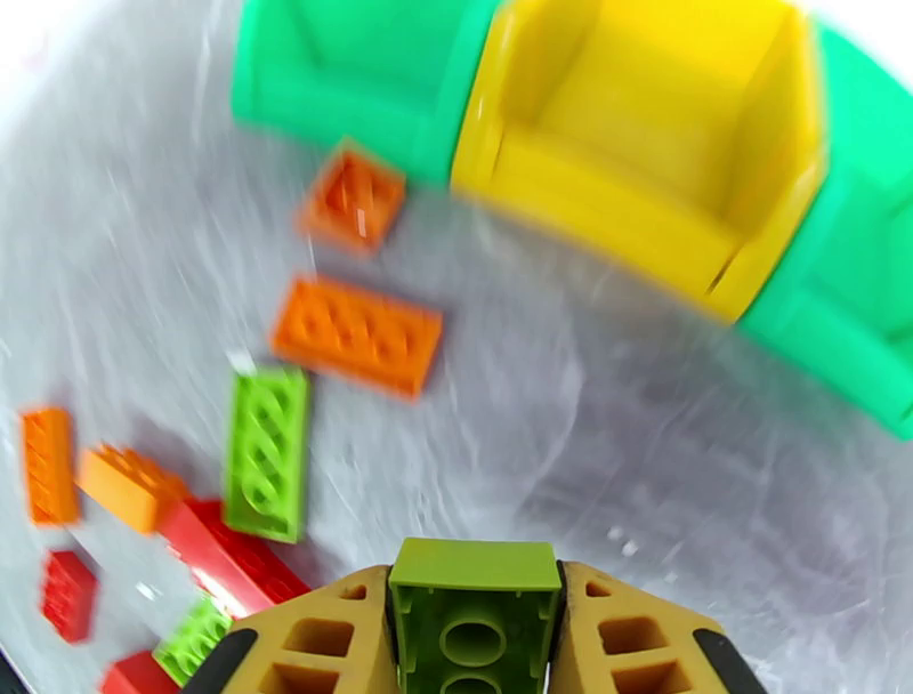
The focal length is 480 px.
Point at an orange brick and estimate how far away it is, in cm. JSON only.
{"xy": [365, 336], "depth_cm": 17.8}
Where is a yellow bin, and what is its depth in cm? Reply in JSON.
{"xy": [651, 128], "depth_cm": 20.7}
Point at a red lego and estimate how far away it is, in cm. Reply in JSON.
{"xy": [233, 565], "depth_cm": 14.1}
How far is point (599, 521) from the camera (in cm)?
17.2
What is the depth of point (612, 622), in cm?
6.6
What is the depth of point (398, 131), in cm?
16.9
